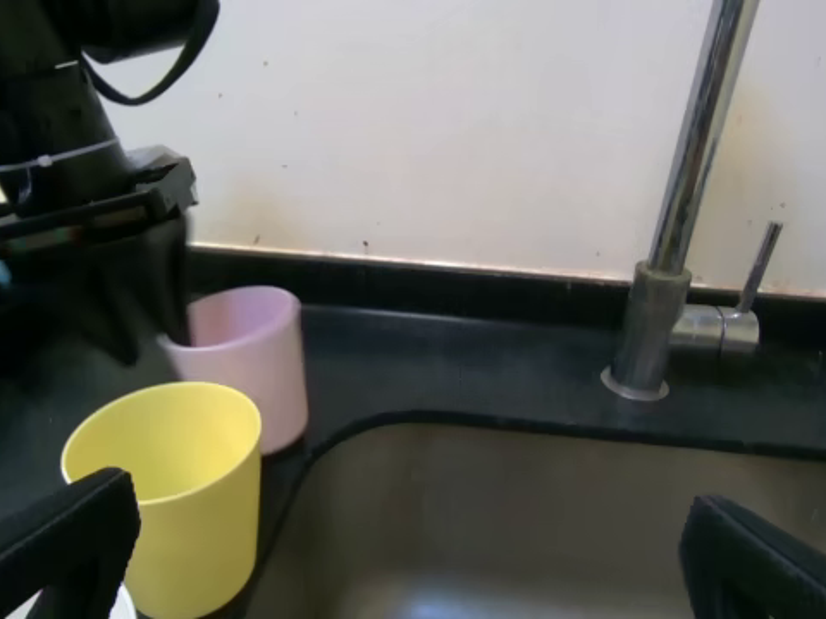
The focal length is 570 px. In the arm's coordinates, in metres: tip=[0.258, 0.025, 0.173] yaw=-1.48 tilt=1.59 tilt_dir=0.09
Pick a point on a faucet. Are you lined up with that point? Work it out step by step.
Faucet: pixel (694, 155)
Going straight down, the gripper lands: below the picture
Offset right in the picture ~ 0.174 m
Offset up in the picture ~ 0.286 m
Picture right, in the arm's axes = (cos(yaw), sin(yaw)) = (cos(-1.48), sin(-1.48)) = (0.091, -0.996)
Picture up, in the arm's axes = (-sin(yaw), cos(yaw)) = (0.996, 0.091)
Move = offset right * picture right + offset up * picture up = 0.174 * (0.091, -0.996) + 0.286 * (0.996, 0.091) = (0.301, -0.147) m
Target = tip + move = (0.258, 0.025) + (0.301, -0.147) = (0.559, -0.122) m
Distance to move = sqrt(0.301**2 + (-0.147)**2) = 0.335 m
Lined up (within 0.02 m)? 0.335 >= 0.02, so no
